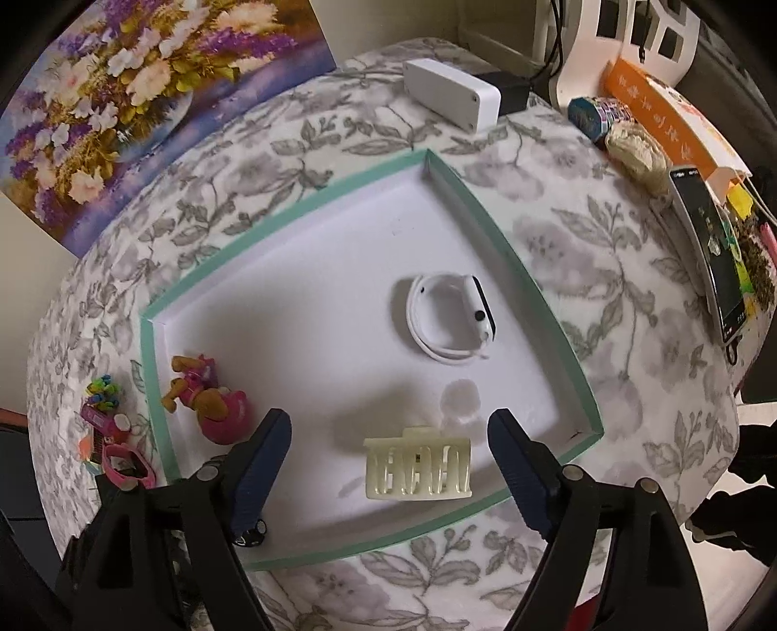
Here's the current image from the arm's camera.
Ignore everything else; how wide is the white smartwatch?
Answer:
49 millimetres
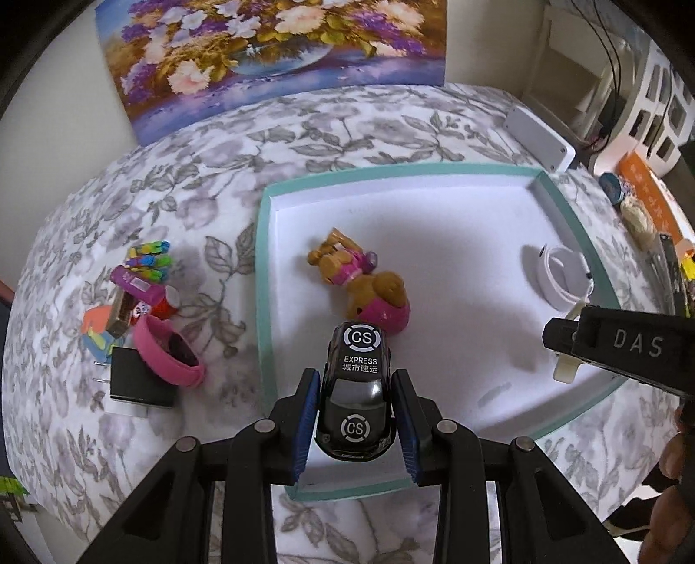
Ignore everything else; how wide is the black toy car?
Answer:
29 millimetres
